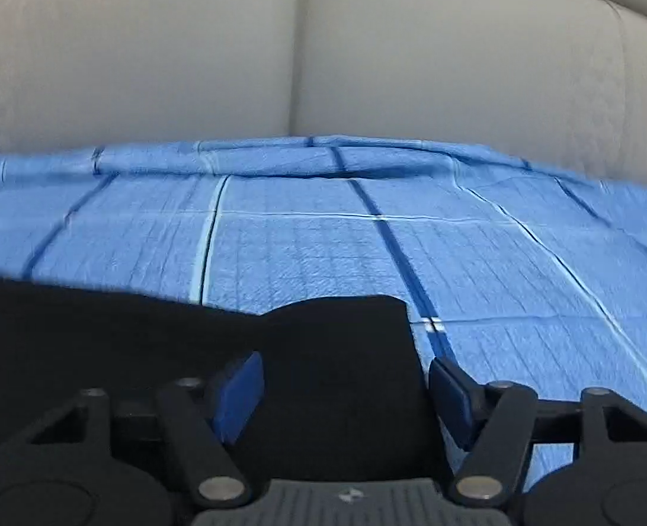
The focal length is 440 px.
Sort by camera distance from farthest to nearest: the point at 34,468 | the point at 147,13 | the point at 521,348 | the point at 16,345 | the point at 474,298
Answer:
the point at 147,13, the point at 474,298, the point at 521,348, the point at 16,345, the point at 34,468

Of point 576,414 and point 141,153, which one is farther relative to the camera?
point 141,153

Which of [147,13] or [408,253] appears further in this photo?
[147,13]

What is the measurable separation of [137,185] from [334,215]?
0.16 m

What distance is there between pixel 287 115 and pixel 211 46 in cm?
10.4

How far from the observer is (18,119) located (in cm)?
36.2

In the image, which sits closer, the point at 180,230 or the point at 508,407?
the point at 508,407

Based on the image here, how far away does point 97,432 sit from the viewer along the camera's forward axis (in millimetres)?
71

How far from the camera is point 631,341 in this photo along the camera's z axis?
187 mm

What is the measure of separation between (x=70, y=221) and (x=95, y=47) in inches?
8.31

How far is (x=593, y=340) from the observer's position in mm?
187

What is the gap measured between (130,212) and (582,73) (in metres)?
0.46

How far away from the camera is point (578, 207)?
0.35m

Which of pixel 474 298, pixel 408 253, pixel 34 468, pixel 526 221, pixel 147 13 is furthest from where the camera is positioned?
pixel 147 13

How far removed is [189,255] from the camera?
23.9cm

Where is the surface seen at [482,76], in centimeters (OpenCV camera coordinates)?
(15.9, -18.8, 39.7)

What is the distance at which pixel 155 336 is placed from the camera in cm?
15.4

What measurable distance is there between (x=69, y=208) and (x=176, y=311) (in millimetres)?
188

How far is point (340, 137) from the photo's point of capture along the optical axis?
1.306ft

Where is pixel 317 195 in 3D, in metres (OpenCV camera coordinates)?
(-0.004, -0.050, 0.328)

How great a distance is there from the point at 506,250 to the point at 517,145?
21.1cm

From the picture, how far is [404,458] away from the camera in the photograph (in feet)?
0.39

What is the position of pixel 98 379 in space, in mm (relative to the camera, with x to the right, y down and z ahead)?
(-78, 40, 135)
